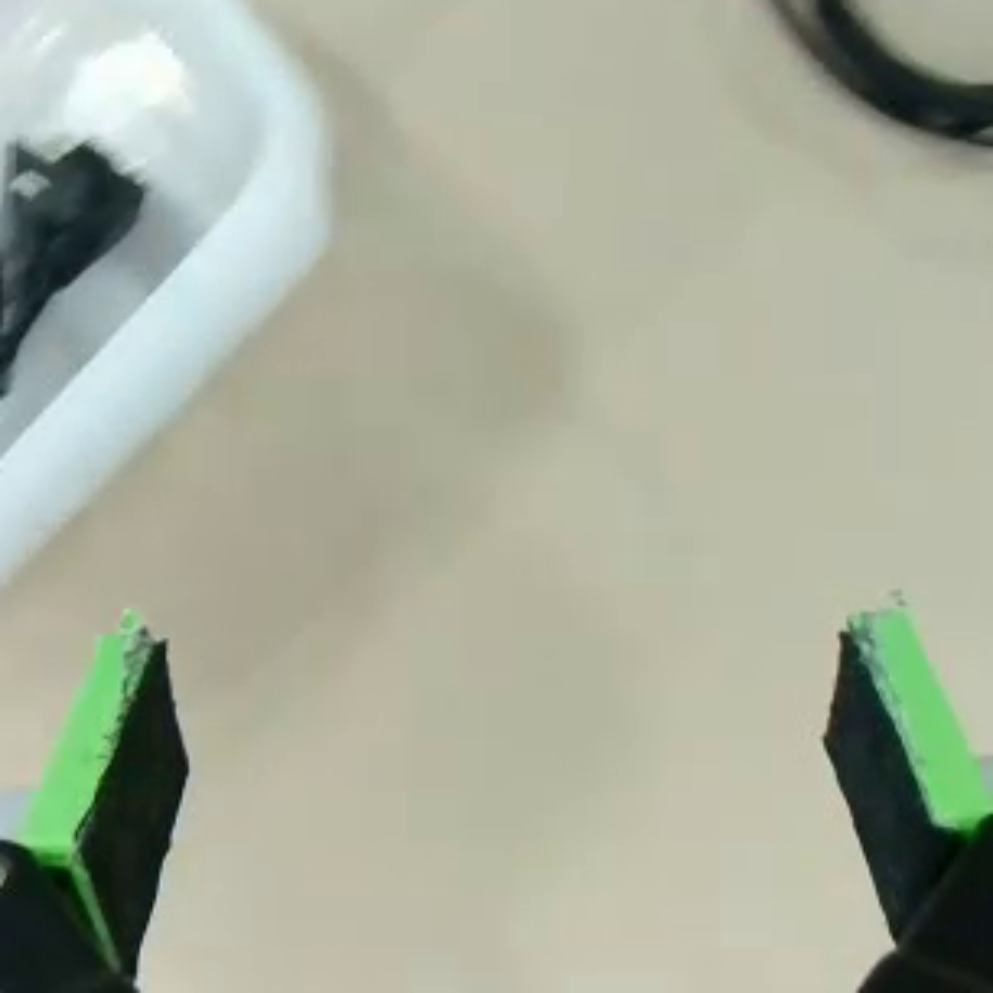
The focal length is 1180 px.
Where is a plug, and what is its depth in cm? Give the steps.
Position in the image: (73, 200)
Edge pixels: (74, 144), (74, 278)
Apparent size = 278 - 144 = 134 px
Real size ≈ 4.7 cm
Depth = focal length · real size / apparent size = 1180 · 4.7 / 134 = 41.4 cm
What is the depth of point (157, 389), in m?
0.39
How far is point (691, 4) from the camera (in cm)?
42.0
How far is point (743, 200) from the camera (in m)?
0.41
